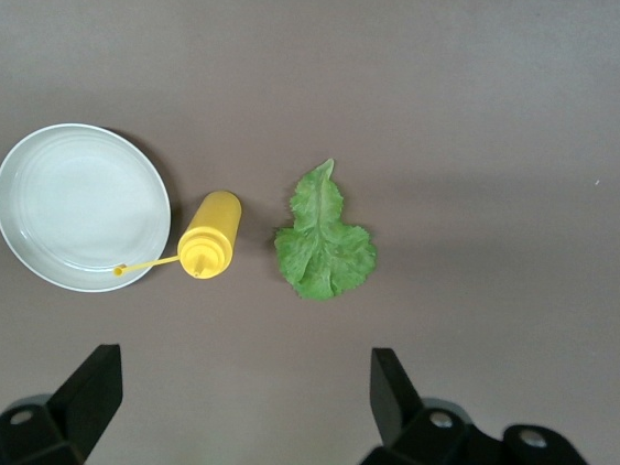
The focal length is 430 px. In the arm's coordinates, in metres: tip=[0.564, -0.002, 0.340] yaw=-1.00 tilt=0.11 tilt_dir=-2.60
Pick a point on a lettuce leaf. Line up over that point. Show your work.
Lettuce leaf: at (326, 239)
Spot straight below the gripper: (266, 187)
Offset right in the picture ≈ 0.069 m
Offset up in the picture ≈ -0.060 m
Picture right, in the arm's axes = (cos(yaw), sin(yaw)) = (cos(-1.00), sin(-1.00)) = (0.540, -0.841)
Picture up, in the arm's axes = (-sin(yaw), cos(yaw)) = (0.841, 0.540)
Move = offset right × picture right + offset up × picture up = 0.069 × (0.540, -0.841) + (-0.060) × (0.841, 0.540) = (-0.013, -0.090) m
Goal = tip + move = (0.564, -0.002) + (-0.013, -0.090) = (0.551, -0.092) m
Distance to move = √((-0.013)² + (-0.090)²) = 0.091 m
Lined up before moving (within 0.02 m)? 0.091 ≥ 0.02, so no
